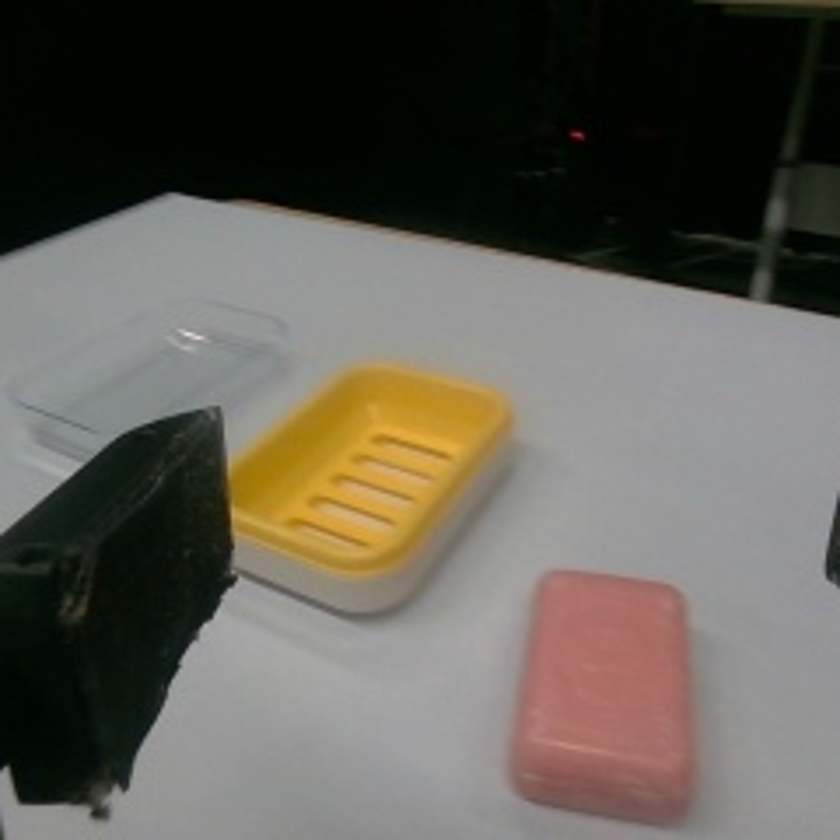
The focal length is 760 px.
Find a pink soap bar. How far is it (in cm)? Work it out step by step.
Position in the image: (603, 691)
Opposite edges: (523, 683), (693, 709)
Apparent size = √((693 − 523)² + (709 − 683)²) = 172 px
True size ≈ 5.0 cm
Depth = focal length × true size / apparent size = 760 × 5.0 / 172 = 22.1 cm
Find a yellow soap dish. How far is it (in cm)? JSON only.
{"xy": [365, 481], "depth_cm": 34.6}
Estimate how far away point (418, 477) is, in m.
0.350
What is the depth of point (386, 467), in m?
0.355
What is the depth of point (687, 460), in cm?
37.1
